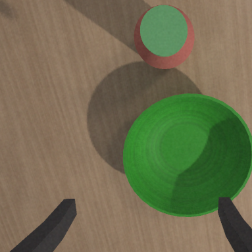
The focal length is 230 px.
Work out how far the bowl at pixel <188, 154> is from the camera's viewpoint. Use a full sentence. Answer: The bowl at pixel <188, 154> appears at a camera distance of 27.7 cm.
What depth does the camera see the point at <180, 91> at? Answer in a sentence. Answer: The distance from the camera to the point at <180, 91> comes out to 26.5 cm.
Tell me the distance between the bottle at pixel <164, 37> and the point at <112, 73>. Use a full sentence. Answer: As the crow flies, the bottle at pixel <164, 37> to the point at <112, 73> is 13.2 cm.
is the point at <170, 129> more distant from the lens than the bottle at pixel <164, 37>
Reply YES or NO. Answer: YES
Quick one: the point at <243, 150> or the point at <162, 228>, which is farther out from the camera? Use a full sentence. Answer: From the camera's viewpoint, the farther of the point at <162, 228> and the point at <243, 150> is the point at <162, 228>.
